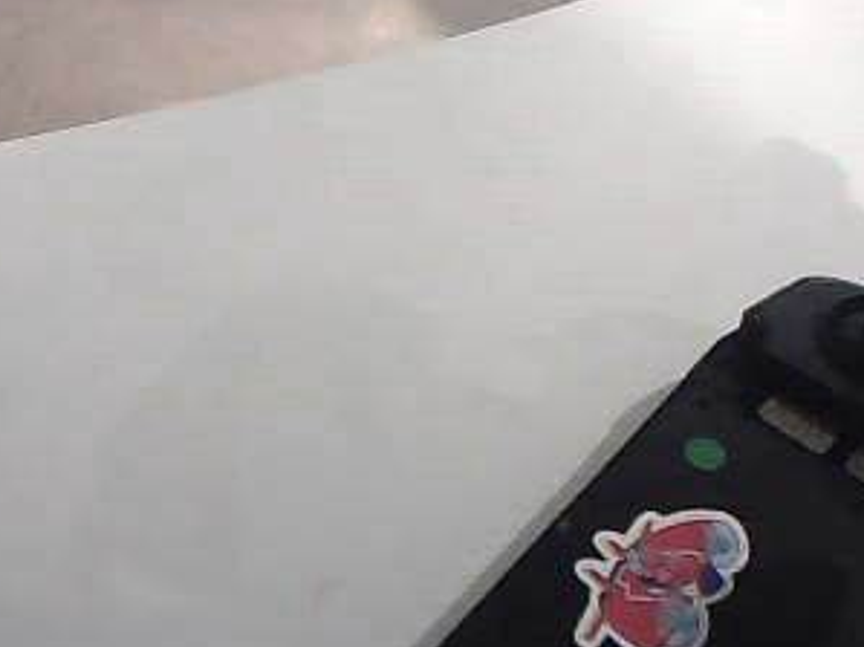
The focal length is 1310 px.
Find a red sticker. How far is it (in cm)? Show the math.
Pixel: (666, 567)
Endpoints: (588, 584), (732, 584)
Span in pixels = 732 − 588 = 144 px
Actual span ≈ 3.4 cm
Distance from the camera = focal length × actual span ÷ span in pixels = 1310 × 3.4 ÷ 144 = 30.9 cm
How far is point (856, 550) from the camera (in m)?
0.316
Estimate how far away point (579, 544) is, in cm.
30.4
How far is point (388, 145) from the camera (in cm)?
41.7
